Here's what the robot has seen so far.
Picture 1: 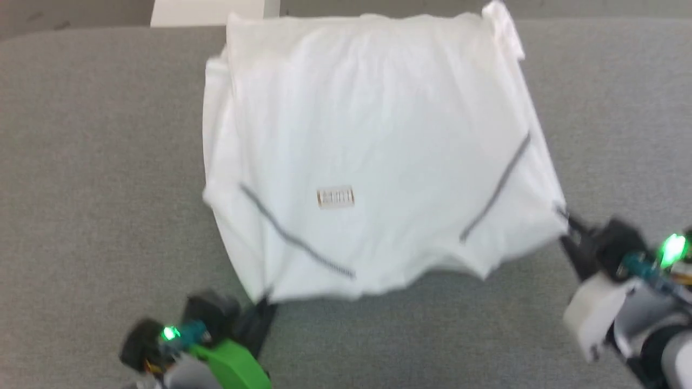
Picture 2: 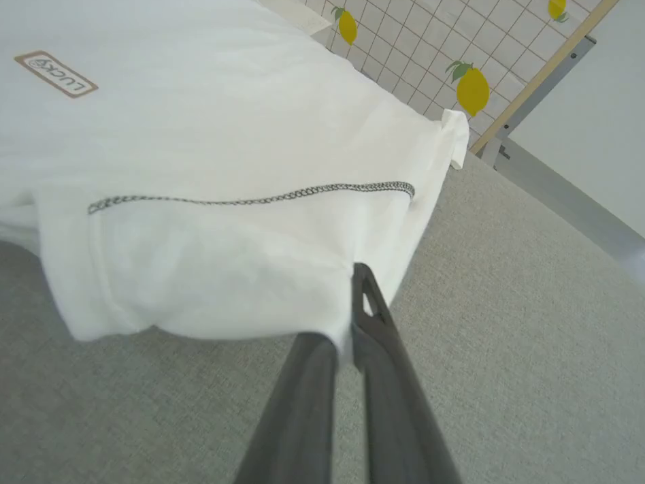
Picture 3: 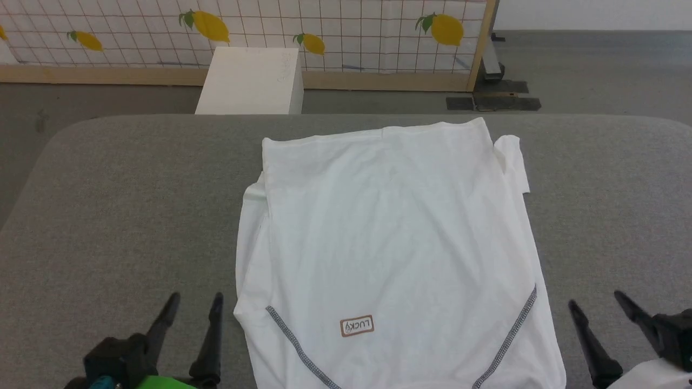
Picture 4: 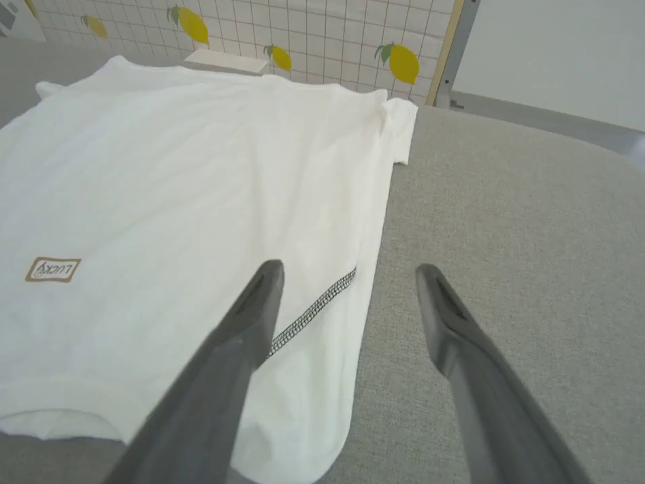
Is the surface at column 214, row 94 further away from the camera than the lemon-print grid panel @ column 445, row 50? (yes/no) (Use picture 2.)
No
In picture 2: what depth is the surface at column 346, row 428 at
Approximately 17.5 cm.
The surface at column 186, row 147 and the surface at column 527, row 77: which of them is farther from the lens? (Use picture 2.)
the surface at column 527, row 77
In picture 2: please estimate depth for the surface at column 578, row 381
Approximately 24.3 cm.
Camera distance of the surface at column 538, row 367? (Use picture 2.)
I'd estimate 23.5 cm.
